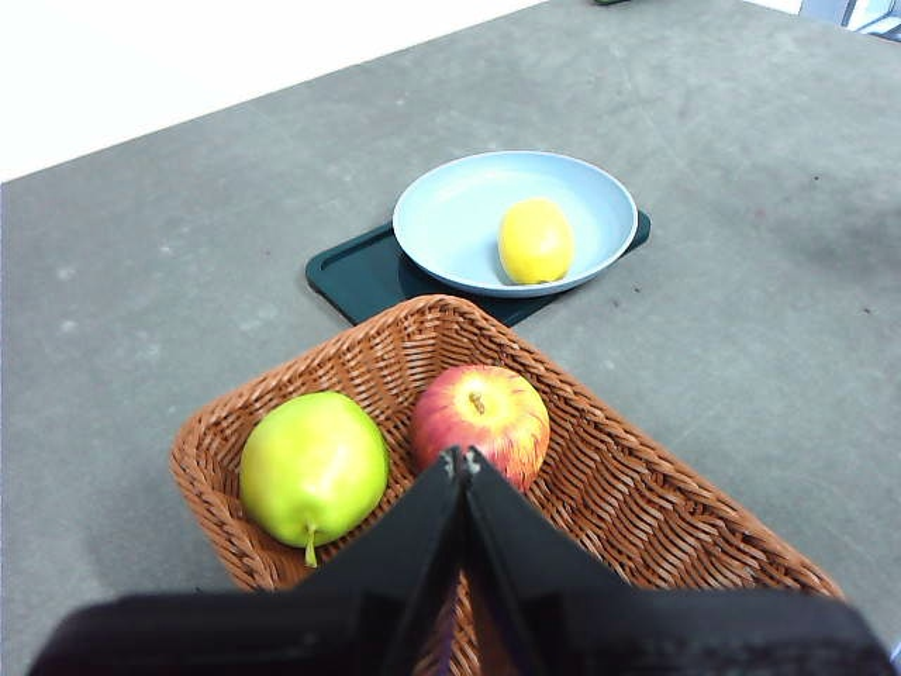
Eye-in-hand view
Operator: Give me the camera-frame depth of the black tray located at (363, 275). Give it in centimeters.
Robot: 52.4cm
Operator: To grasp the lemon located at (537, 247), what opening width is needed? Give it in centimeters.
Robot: 5.7cm
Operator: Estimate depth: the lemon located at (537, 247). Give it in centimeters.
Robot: 46.4cm
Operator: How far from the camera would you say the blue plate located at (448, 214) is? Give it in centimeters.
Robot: 57.2cm
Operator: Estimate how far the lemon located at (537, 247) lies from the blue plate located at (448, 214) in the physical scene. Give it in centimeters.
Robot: 13.4cm
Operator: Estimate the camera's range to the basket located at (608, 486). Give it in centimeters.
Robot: 33.5cm
